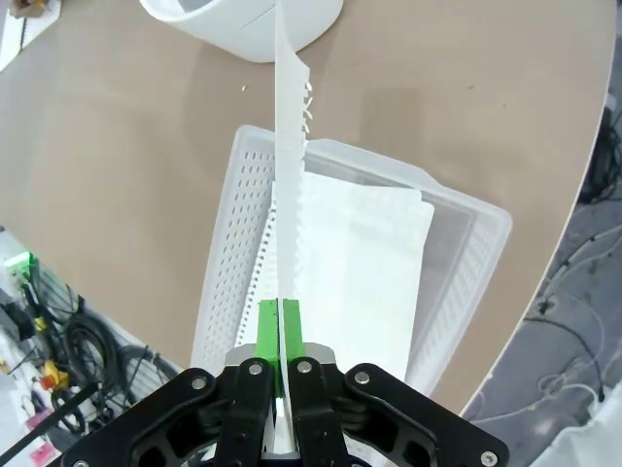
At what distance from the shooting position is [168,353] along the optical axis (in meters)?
0.435

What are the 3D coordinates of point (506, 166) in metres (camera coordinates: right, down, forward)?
(0.171, -0.066, 0.273)

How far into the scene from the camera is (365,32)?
28.3cm

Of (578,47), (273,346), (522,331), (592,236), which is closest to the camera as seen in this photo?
(273,346)

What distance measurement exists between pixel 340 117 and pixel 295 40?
82 millimetres

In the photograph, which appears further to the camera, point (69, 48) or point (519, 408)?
point (519, 408)

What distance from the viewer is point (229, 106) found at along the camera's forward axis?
1.108ft

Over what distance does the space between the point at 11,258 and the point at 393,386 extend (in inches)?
38.28

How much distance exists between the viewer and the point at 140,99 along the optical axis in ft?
1.213

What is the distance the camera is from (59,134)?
42.9 cm

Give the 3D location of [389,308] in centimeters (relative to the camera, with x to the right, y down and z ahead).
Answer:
(7.3, 6.4, 32.7)

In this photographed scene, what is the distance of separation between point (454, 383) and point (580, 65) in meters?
0.342

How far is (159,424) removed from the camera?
0.260ft

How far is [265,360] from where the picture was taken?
0.355 feet

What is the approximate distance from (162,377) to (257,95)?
1.915 feet

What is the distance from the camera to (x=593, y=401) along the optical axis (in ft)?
3.373

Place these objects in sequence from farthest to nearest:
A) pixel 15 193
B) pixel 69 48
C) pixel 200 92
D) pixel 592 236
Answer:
pixel 592 236
pixel 15 193
pixel 69 48
pixel 200 92

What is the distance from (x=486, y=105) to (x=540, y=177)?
0.080 m

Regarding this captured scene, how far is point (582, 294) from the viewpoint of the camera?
0.995 m

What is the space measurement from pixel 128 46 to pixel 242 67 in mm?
184

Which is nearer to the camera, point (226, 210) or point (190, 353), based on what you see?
point (226, 210)

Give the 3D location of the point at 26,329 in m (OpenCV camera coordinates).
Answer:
(-0.864, 0.264, 0.792)

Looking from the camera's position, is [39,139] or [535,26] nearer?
[535,26]
